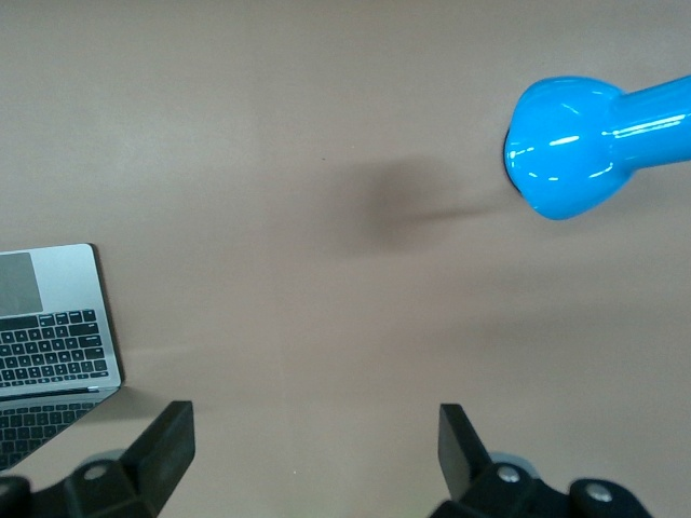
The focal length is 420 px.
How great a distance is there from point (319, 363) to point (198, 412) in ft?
0.64

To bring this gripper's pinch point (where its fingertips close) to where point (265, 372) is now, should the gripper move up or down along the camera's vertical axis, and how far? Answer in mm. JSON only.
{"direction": "down", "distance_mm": 103}

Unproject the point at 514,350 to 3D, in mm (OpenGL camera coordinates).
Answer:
(242, -130, -606)

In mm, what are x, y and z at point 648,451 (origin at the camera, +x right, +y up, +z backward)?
(461, -293, -636)

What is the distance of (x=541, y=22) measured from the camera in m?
0.54

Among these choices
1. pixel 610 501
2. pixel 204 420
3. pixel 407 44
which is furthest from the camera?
pixel 204 420

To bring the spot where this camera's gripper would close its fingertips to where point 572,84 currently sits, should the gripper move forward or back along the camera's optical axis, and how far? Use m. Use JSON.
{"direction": "forward", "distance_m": 0.153}

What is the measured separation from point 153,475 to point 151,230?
51.0 cm

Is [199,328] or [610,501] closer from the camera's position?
[610,501]

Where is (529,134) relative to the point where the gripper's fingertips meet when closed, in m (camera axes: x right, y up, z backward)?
(0.158, 0.162, -0.172)

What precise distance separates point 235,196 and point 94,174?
19.2cm

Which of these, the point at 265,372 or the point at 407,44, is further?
the point at 265,372

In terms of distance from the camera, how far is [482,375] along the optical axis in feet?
2.01

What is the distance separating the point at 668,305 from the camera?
0.60 m

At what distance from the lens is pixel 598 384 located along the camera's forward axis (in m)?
0.62

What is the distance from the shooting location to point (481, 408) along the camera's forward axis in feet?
2.04

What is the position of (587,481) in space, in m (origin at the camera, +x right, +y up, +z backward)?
(0.057, -0.053, -0.099)

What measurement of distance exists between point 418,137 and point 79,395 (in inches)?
23.56

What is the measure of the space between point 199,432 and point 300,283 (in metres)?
0.28

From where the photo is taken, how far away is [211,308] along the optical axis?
58.9 cm

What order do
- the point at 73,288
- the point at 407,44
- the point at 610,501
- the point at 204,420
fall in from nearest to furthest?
the point at 610,501, the point at 407,44, the point at 73,288, the point at 204,420

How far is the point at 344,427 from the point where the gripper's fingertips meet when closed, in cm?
49.6

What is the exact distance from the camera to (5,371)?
591 mm

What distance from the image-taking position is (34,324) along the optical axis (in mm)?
579

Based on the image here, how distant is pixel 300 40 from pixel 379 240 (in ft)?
0.92

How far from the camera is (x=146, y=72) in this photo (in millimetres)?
538

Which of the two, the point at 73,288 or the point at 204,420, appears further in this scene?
the point at 204,420
